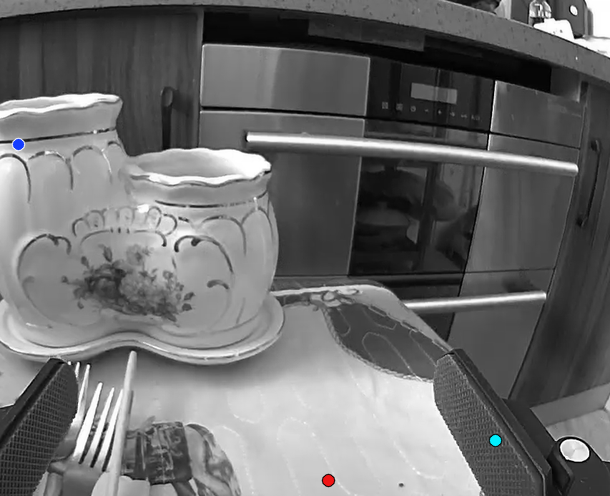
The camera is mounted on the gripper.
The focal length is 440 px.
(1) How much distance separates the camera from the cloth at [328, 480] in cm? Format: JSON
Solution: {"estimate_cm": 18.0}
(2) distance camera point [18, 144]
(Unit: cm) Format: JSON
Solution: {"estimate_cm": 17.2}
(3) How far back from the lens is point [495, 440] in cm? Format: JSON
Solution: {"estimate_cm": 8.1}
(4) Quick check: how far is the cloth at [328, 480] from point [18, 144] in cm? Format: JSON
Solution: {"estimate_cm": 21.3}
